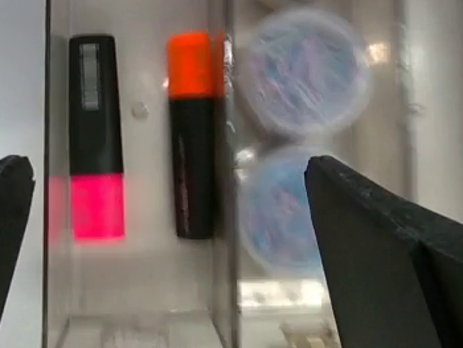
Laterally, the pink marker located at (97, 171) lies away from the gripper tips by 4 centimeters to the left.
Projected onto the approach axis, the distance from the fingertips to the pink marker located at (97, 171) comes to 5 centimeters.
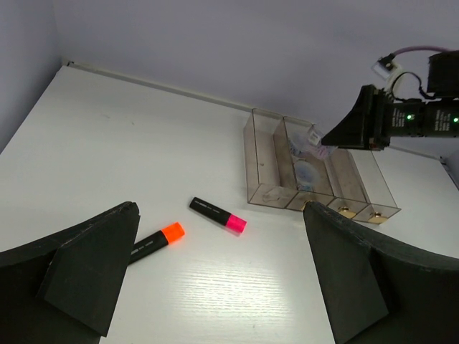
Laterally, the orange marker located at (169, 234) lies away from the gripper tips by 9 centimeters to the left.
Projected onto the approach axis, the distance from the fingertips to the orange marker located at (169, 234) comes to 12 centimeters.
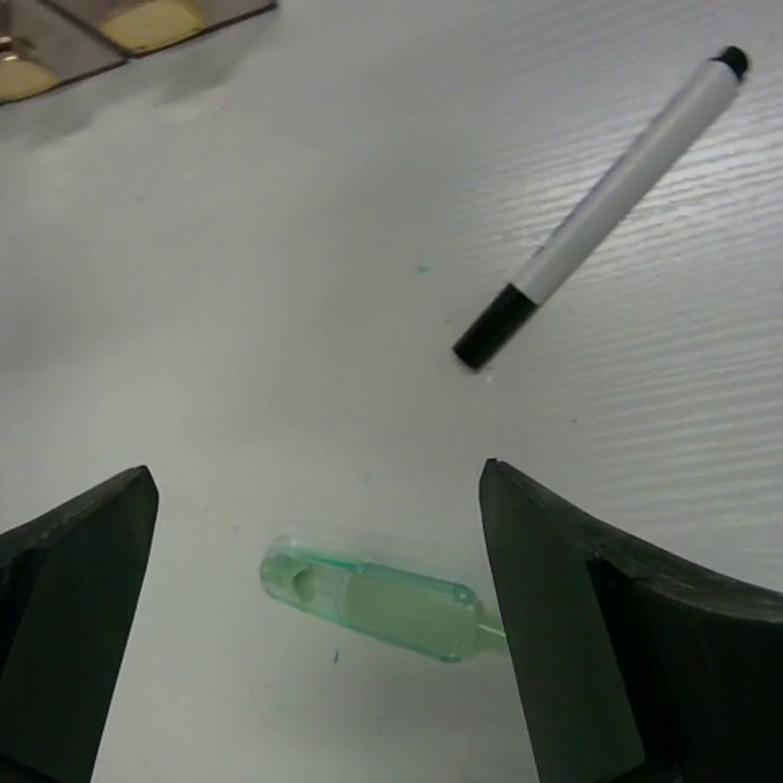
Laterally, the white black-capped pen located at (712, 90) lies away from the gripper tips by 12 centimeters to the right.
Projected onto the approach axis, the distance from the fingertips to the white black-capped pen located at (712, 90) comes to 12 centimeters.
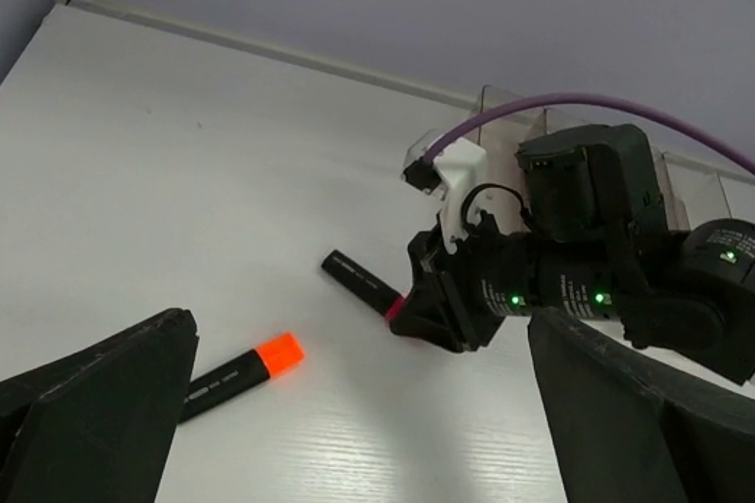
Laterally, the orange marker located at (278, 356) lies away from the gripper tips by 7 centimeters to the left.
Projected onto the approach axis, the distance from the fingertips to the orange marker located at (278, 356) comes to 13 centimeters.
